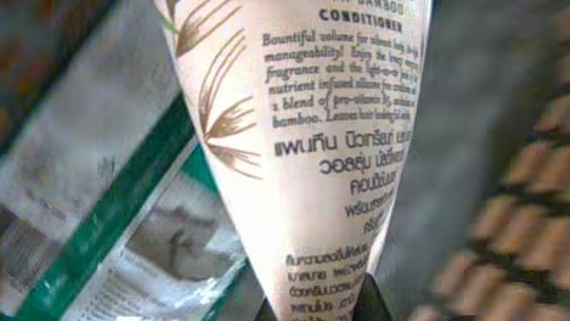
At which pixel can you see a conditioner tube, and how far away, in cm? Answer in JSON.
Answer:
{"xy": [327, 95], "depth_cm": 8.3}

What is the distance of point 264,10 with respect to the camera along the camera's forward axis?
0.264ft

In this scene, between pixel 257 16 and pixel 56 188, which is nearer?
pixel 257 16

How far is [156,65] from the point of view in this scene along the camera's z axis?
0.788ft

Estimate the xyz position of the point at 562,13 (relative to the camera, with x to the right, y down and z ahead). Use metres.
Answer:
(0.155, -0.082, 0.241)

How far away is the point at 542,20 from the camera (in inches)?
9.86

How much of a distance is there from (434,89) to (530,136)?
0.204ft

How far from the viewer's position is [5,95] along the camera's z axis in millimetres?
219

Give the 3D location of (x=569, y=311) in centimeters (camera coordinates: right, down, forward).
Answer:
(10.7, 5.7, 16.7)

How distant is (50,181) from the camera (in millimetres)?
242

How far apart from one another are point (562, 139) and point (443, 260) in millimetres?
90

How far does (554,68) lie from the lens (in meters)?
0.252

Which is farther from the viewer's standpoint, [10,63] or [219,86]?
[10,63]

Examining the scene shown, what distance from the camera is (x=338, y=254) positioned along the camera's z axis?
0.278 ft

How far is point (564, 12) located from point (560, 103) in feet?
0.167

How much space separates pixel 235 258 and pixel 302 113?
0.179m

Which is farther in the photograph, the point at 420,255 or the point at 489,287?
the point at 420,255

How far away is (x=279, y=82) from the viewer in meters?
0.082
